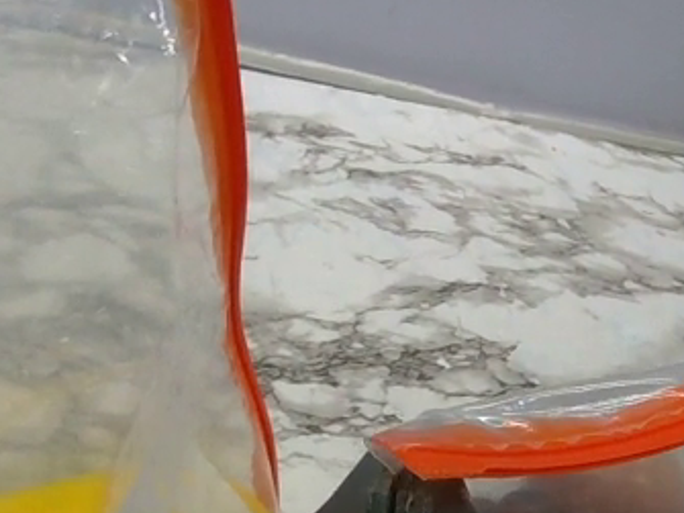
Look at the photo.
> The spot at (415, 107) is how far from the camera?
It's roughly 67.8 cm from the lens.
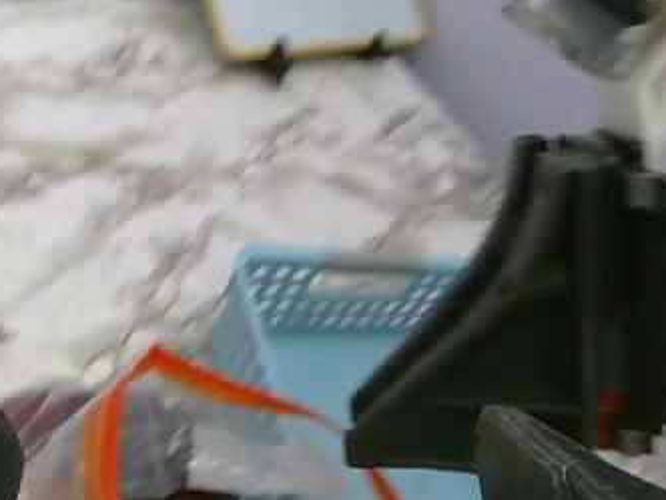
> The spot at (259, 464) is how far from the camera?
It's roughly 33.0 cm from the lens.
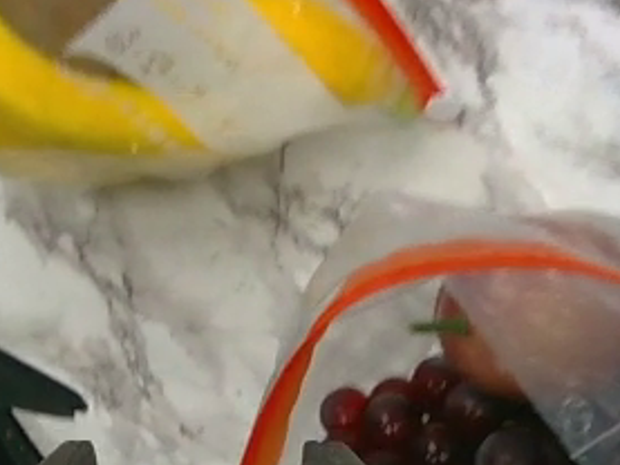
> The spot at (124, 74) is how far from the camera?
It's roughly 34.6 cm from the lens.
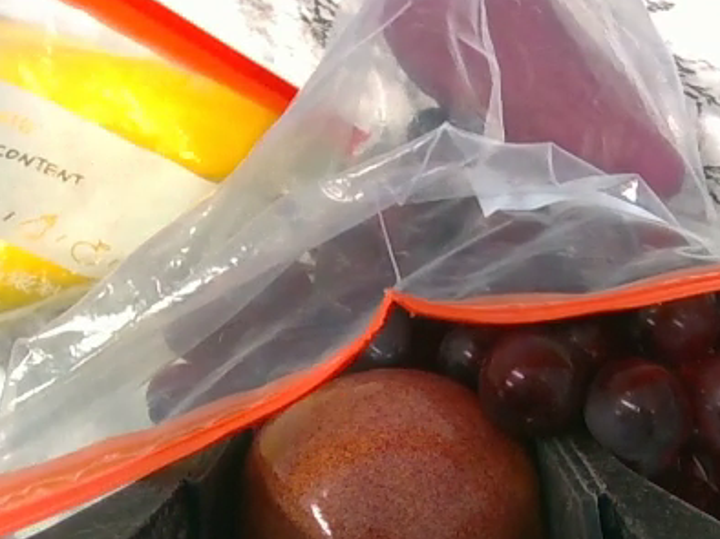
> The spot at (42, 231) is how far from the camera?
It's roughly 23.3 cm from the lens.
